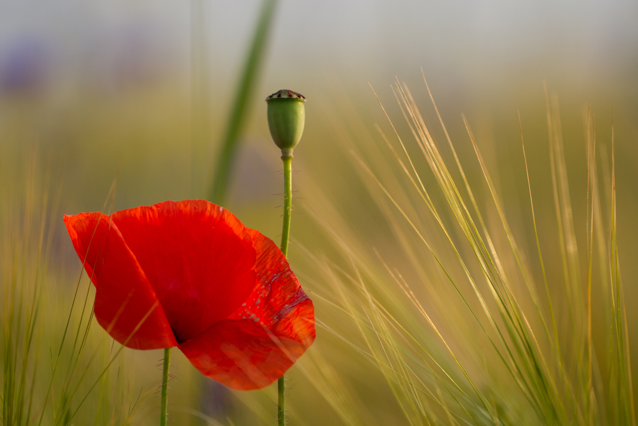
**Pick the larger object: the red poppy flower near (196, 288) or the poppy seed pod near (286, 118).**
The red poppy flower

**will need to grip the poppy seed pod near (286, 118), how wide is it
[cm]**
1.0 cm

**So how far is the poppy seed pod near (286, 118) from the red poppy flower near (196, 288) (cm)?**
4.9 cm

